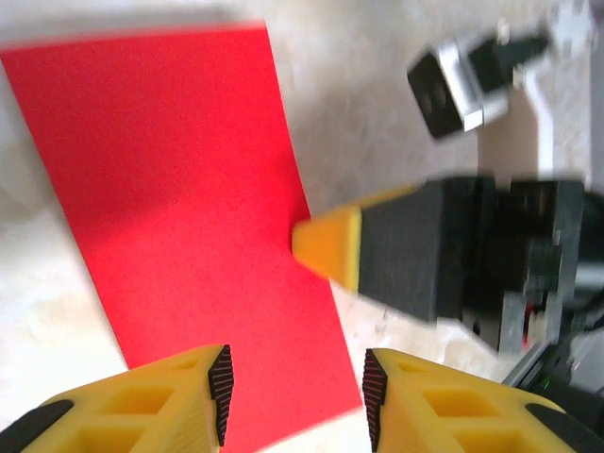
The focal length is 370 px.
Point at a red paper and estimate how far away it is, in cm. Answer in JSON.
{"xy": [160, 131], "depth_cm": 14.4}
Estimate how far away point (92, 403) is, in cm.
6.4
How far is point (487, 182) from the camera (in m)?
0.147
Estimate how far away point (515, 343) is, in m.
0.134
